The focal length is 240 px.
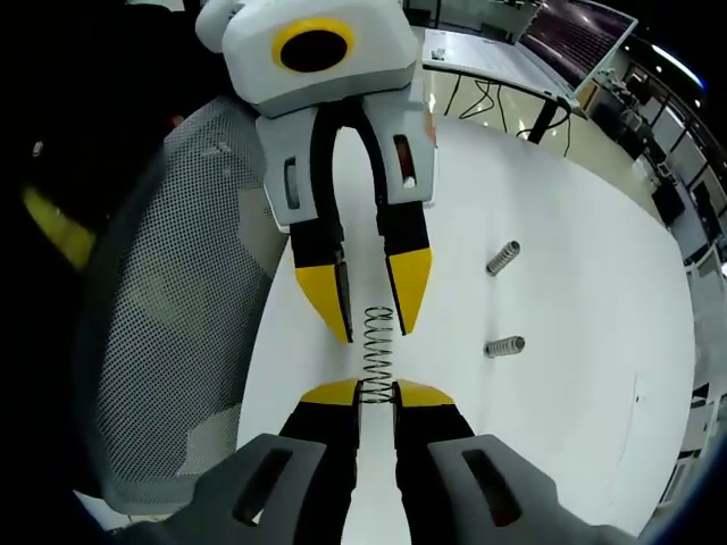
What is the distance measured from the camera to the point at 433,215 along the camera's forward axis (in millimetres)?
280

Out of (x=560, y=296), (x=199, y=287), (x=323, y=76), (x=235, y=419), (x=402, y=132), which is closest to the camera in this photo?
(x=323, y=76)

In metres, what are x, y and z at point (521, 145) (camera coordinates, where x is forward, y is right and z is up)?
(0.351, 0.290, 0.256)

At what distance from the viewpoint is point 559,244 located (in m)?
0.267

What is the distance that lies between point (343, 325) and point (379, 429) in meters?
0.137

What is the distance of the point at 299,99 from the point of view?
0.269 feet

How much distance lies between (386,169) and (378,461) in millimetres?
237

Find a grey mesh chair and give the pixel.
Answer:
(172,342)

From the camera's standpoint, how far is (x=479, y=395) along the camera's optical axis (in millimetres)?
202

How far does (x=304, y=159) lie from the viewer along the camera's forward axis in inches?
4.04

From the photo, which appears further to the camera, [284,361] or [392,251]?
[284,361]

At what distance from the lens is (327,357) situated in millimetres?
220

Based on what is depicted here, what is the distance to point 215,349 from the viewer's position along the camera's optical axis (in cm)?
20.7

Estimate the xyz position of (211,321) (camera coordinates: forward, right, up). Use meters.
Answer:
(0.206, -0.167, -0.046)

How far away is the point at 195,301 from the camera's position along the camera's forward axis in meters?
0.189

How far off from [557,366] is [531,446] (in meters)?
0.099

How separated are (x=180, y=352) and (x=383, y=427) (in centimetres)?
20.7

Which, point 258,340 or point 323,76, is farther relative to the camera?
point 258,340
